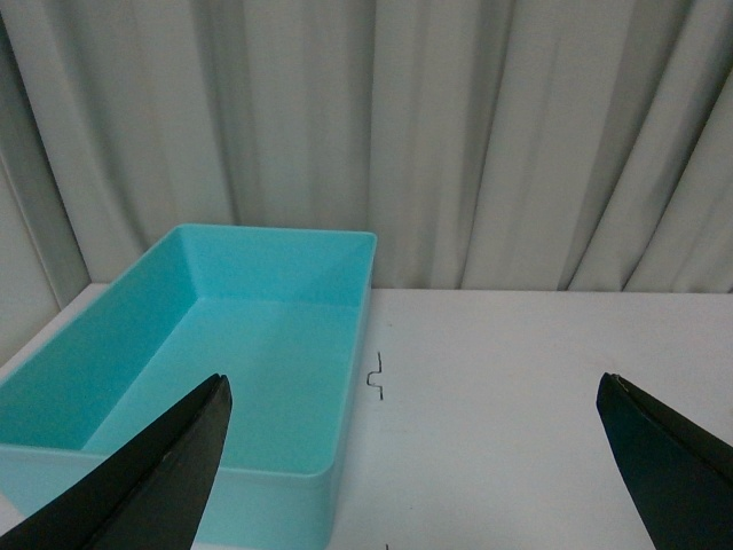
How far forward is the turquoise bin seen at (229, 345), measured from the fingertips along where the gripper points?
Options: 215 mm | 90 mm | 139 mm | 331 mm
331 mm

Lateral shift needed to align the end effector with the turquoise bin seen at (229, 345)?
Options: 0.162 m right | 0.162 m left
0.162 m left

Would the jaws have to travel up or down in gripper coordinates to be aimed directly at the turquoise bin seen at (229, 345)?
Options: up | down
down

